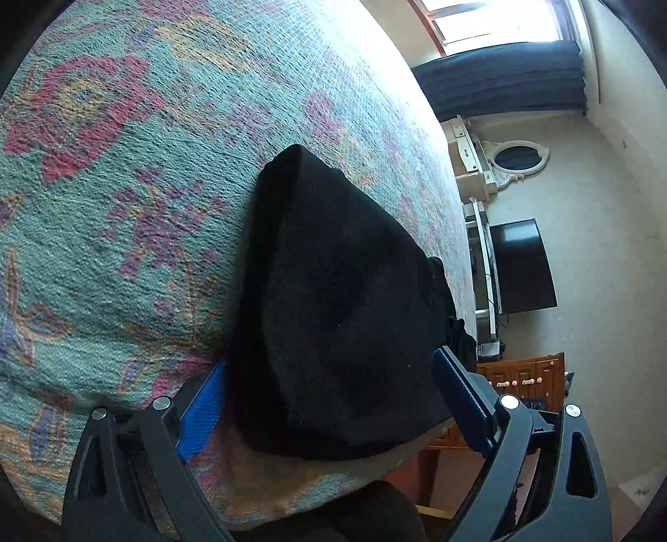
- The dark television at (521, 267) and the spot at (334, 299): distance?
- 87.7 inches
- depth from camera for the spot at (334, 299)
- 5.4 inches
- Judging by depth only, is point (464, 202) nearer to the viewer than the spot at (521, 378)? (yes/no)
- no
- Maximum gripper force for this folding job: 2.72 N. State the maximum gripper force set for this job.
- 2.72 N
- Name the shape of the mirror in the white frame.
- Oval
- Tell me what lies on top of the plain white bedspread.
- The bedspread isn't plain white but a colourful floral one, and a folded black cloth item lies on it.
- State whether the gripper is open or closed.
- The gripper is open.
